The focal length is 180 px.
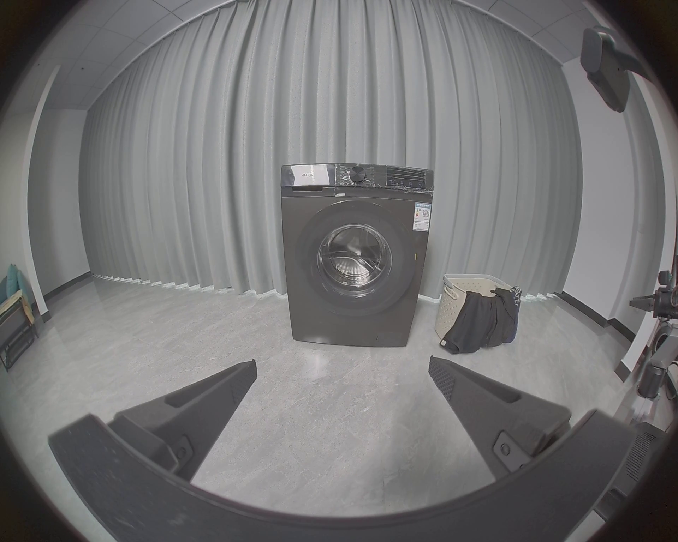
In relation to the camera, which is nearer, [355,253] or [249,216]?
[355,253]

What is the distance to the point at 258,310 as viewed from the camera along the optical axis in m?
1.205

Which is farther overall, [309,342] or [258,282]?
[258,282]

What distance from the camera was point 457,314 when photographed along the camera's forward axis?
30.83 inches

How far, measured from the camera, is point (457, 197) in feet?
3.549

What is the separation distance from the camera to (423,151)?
1007 mm

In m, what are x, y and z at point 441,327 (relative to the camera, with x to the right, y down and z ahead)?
(0.583, 0.325, 0.939)

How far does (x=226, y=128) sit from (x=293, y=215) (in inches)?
40.36

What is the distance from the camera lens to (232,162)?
3.571 feet

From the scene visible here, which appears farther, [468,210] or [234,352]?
[468,210]

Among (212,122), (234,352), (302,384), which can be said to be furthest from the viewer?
(212,122)

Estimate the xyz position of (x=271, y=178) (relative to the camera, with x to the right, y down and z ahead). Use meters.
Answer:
(-0.447, -0.616, 1.105)

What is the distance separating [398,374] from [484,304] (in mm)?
510

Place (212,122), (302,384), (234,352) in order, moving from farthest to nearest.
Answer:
(212,122) → (234,352) → (302,384)

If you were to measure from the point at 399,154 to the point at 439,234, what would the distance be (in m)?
0.628

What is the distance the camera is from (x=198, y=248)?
1.310m

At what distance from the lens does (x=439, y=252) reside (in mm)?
1253

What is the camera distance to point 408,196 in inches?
25.06

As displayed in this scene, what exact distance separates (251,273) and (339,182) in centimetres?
107.0

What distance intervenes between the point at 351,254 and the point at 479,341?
29.68 inches

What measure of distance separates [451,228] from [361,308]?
915mm

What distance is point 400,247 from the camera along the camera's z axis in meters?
0.677

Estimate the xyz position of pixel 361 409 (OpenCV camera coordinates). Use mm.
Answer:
(83, 519, 582)
